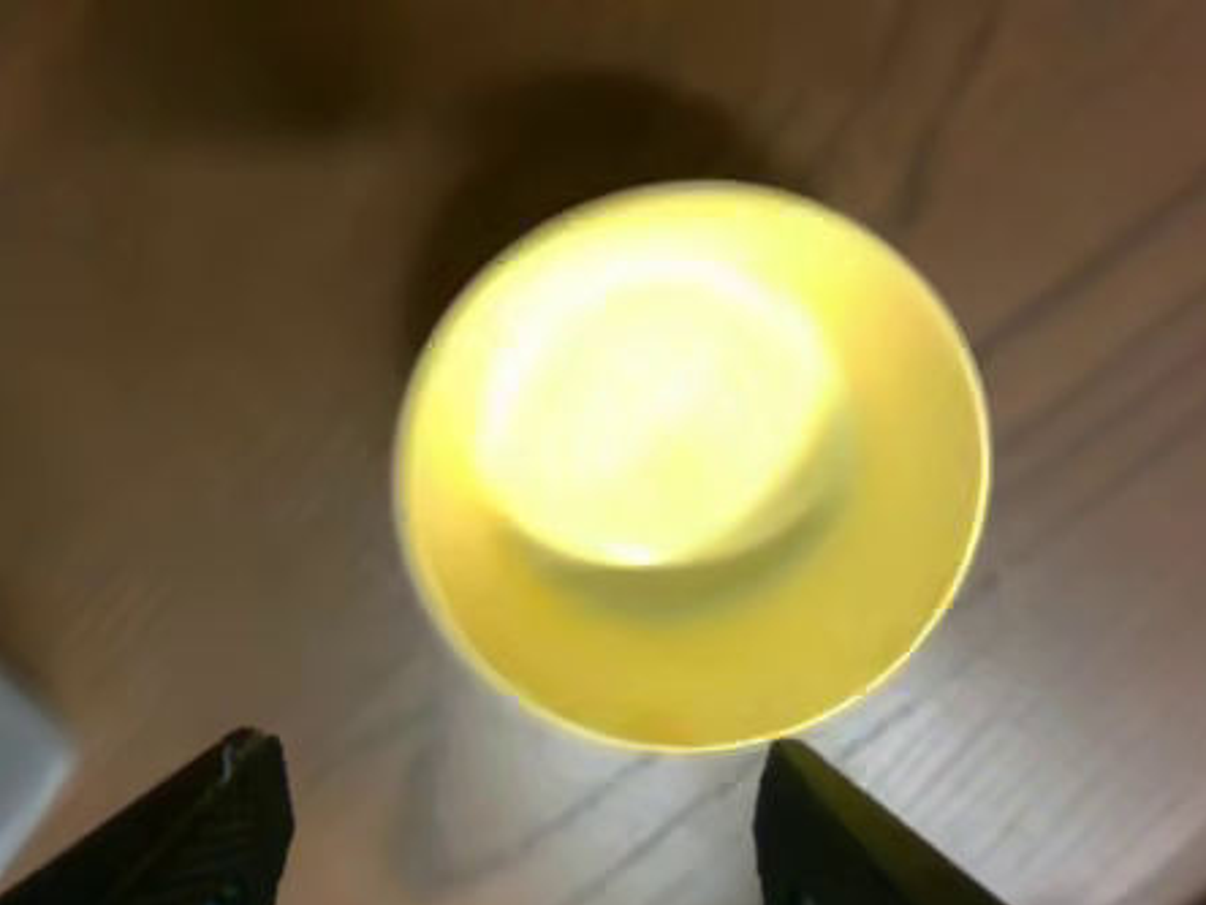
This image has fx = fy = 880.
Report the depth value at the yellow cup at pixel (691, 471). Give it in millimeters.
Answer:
It's roughly 220 mm from the lens.
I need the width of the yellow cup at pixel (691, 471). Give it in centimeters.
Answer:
Just about 12.2 cm.
